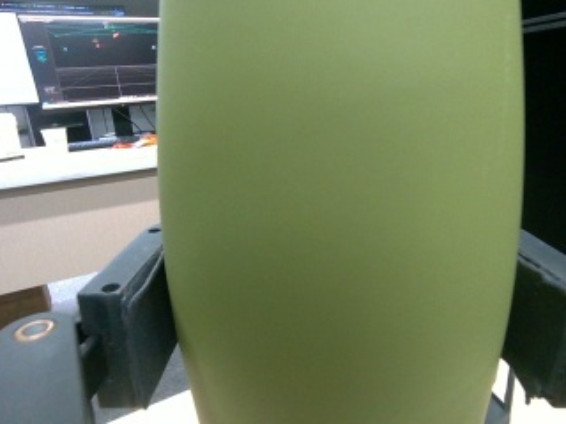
### Which of point (122, 237) and point (441, 295) is at the greater distance from the camera?
That's point (122, 237).

### Compute the depth of point (312, 348) in camera coordinates. Round it.
Approximately 0.06 m.

### Of point (207, 89) and point (62, 30), which has the smaller depth?
That's point (207, 89).

### For the log: distance between point (207, 89) and point (312, 348)? Round it.
Around 0.04 m, point to point.

### Tell me how far it is between point (122, 237) and point (115, 37). Round it.
Looks like 0.83 m.

### What's the z-distance of point (527, 311) from the camera? Round it.
Approximately 0.07 m.

